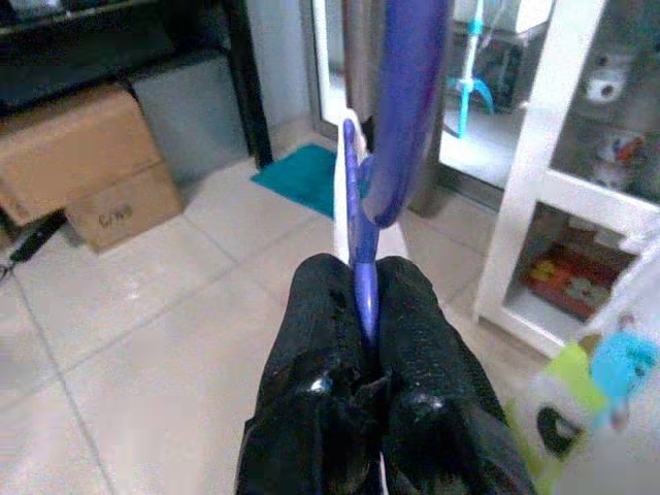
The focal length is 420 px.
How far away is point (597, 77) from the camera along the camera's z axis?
61.5 centimetres

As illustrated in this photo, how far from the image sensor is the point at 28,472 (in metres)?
0.874

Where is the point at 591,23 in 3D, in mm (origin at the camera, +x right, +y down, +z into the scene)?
(340, -286, 543)

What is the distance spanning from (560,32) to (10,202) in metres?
1.319

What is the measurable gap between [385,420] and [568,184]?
74.8 cm

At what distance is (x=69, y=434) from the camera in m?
0.916

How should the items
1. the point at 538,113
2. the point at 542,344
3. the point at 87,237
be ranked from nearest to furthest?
1. the point at 538,113
2. the point at 542,344
3. the point at 87,237

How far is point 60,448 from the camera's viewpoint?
89.8 cm

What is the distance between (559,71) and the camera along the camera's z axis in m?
0.594

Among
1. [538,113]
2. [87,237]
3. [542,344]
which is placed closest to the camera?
[538,113]

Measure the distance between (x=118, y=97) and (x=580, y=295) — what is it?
132.8 centimetres

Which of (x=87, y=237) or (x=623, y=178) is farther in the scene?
(x=87, y=237)

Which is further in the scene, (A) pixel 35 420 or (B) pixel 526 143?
(A) pixel 35 420

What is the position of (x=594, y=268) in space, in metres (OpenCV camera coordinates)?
(0.600, 0.060, 0.945)

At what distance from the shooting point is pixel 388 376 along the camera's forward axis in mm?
67

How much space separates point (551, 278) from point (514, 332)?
6.13 inches

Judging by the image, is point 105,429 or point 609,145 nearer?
point 609,145

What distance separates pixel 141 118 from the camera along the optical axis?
3.987 feet

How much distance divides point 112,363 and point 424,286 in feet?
3.710

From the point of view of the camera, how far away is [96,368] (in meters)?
1.021

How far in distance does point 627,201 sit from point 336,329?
74.0 centimetres

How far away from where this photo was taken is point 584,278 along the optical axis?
3.068ft

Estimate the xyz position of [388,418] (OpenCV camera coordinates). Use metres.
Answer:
(0.009, 0.028, 0.065)
